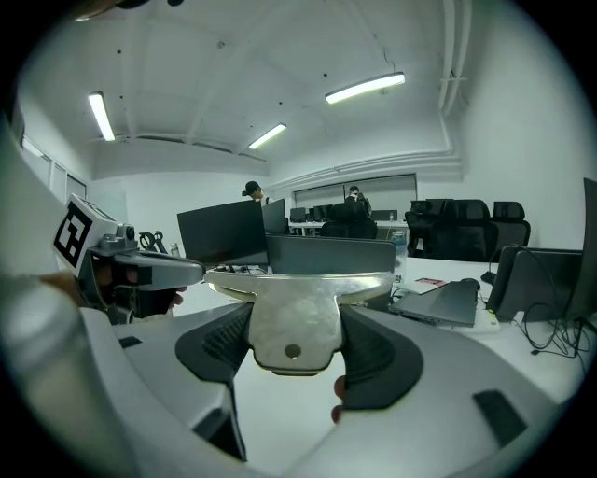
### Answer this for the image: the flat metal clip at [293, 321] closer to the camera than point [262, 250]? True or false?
True

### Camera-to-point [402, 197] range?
About 2.74 meters from the camera.

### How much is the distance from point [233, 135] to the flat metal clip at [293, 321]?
About 4.58 meters.

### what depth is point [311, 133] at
Looks like 3.43 meters.

